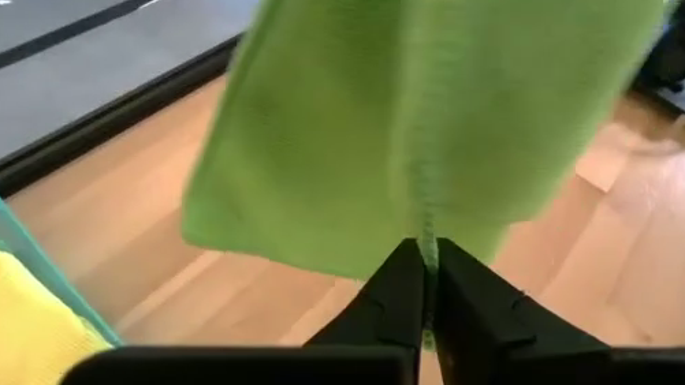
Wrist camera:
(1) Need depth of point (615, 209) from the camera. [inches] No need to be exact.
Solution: Approximately 17 in.
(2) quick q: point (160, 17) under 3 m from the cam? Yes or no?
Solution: yes
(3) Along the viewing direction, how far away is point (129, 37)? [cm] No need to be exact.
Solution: The camera is 170 cm from point (129, 37).
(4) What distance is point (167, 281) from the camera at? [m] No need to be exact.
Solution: Its depth is about 0.35 m.
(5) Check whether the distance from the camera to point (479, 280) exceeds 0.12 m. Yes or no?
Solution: no
